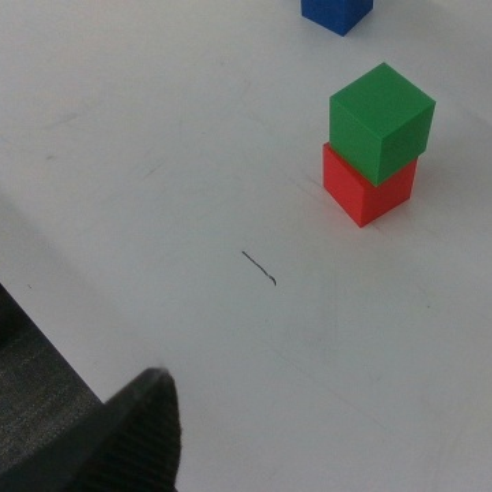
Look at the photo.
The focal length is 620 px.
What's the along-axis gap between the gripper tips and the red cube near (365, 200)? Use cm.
about 33.1 centimeters
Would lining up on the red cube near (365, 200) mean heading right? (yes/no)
yes
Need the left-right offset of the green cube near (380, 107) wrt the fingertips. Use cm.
3.2 centimeters right
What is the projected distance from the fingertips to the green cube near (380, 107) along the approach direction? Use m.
about 0.309 meters
